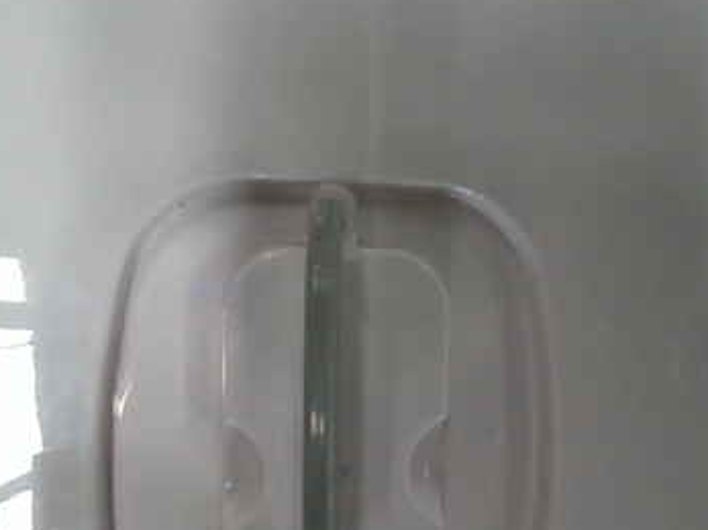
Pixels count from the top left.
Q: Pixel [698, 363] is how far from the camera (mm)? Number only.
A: 226
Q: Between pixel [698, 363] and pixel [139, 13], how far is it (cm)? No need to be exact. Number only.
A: 19
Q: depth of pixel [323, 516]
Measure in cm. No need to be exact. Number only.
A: 17
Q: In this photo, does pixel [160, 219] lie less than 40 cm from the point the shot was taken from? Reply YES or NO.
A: YES
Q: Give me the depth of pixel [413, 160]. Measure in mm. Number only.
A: 223
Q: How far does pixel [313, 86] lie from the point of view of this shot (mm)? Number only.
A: 221
